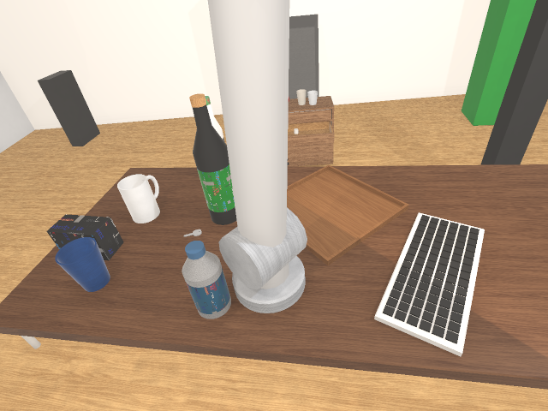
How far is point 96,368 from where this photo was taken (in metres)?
1.285

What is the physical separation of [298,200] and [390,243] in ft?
0.827

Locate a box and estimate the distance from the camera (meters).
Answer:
[87,229], 0.683 meters

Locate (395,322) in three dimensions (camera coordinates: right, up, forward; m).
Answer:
(0.196, -0.189, 0.513)

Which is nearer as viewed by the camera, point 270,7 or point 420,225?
point 270,7

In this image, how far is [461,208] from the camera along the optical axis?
0.736 meters

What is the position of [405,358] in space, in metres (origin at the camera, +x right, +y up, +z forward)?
(0.199, -0.231, 0.481)

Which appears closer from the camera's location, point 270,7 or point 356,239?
point 270,7

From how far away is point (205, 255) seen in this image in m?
0.510

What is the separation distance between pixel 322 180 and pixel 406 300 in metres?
0.421

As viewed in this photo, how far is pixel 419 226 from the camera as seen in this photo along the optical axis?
2.225 feet

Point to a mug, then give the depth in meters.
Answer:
[139, 197], 0.768 meters

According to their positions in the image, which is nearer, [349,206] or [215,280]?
[215,280]

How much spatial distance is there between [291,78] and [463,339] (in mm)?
2222

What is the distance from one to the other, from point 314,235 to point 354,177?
0.259 meters

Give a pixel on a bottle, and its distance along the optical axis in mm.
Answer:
(212, 164), 672 mm

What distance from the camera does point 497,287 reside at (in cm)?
56.2

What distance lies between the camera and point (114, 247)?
0.726 metres

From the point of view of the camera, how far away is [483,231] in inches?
25.68

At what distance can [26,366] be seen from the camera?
4.343ft

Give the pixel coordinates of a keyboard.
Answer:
(434,282)
